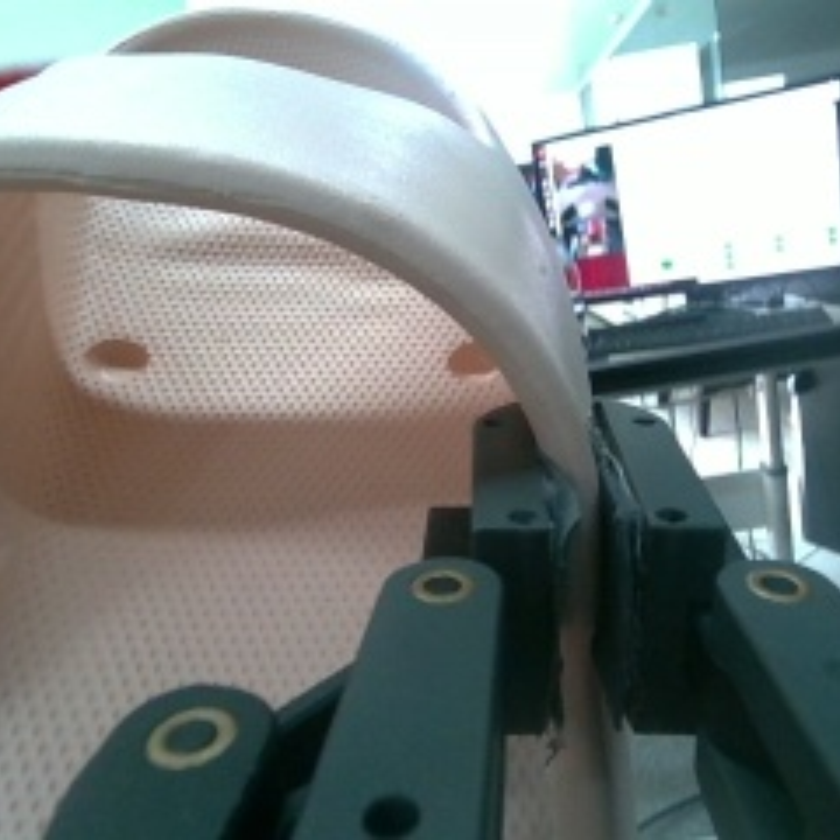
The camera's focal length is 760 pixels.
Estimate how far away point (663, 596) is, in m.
0.08
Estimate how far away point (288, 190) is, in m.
0.08
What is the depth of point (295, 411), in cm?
18.9
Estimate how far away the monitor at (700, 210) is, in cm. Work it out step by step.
Real span ≈ 34.9 cm
Edge pixels: (685, 109), (711, 282)
Span in pixels = √((711 - 685)² + (282 - 109)²) = 175 px
Distance from the camera = focal length × real span / span in pixels = 760 × 34.9 / 175 = 151.6 cm
